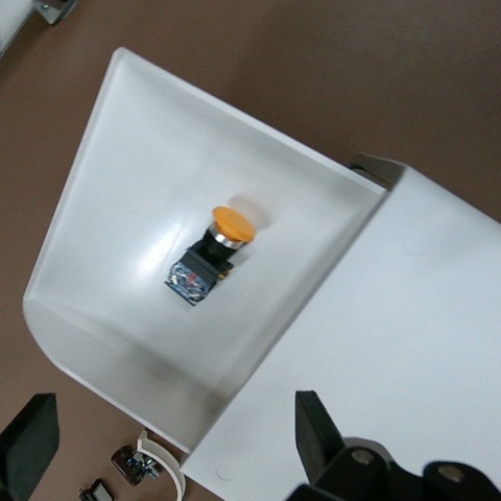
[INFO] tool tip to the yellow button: 171 mm
